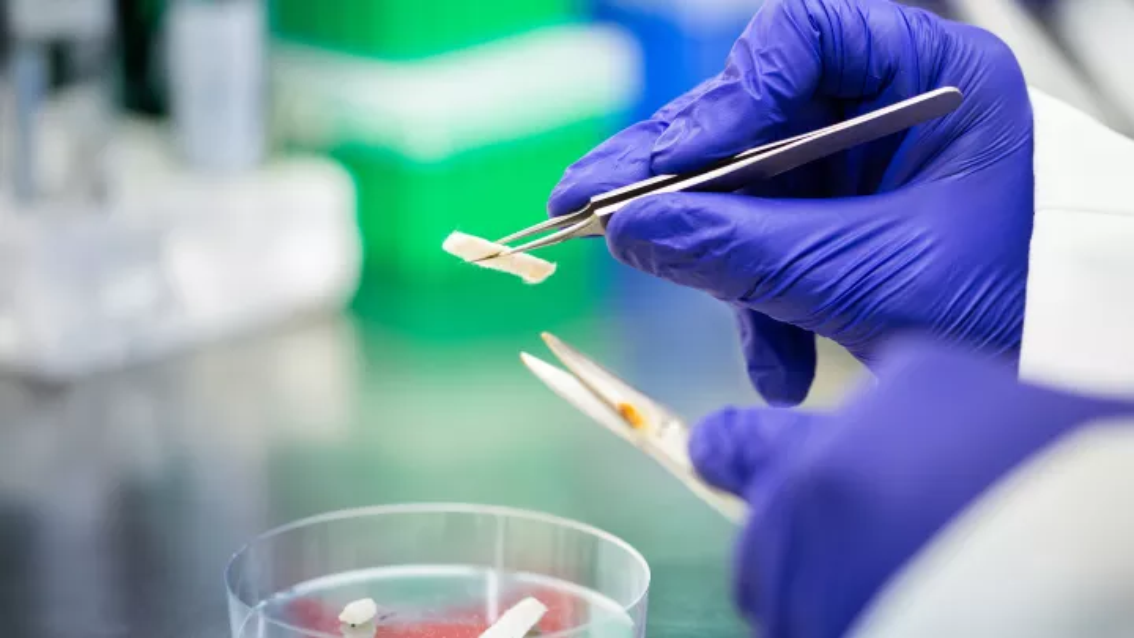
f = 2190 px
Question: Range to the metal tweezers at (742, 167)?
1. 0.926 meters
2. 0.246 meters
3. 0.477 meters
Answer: 3.

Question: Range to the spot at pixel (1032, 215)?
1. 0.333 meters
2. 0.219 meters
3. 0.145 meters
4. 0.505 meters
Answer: 4.

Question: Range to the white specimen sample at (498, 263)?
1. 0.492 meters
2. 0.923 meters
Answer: 1.

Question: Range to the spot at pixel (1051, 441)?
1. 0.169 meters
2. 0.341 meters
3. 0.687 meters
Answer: 2.

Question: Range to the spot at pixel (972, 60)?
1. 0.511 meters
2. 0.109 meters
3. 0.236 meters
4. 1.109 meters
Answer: 1.

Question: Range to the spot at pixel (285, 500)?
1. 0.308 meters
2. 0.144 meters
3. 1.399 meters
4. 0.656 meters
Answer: 4.

